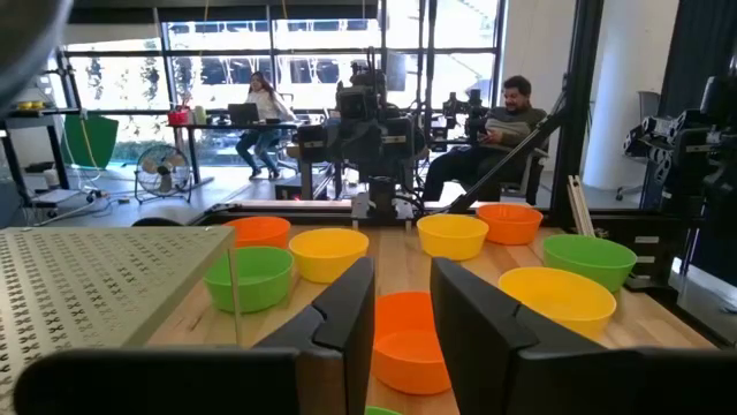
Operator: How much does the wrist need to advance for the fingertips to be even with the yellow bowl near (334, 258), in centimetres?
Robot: 37.5 centimetres
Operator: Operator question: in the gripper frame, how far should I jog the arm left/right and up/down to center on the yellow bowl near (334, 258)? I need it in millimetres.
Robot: 63 millimetres to the left, 187 millimetres down
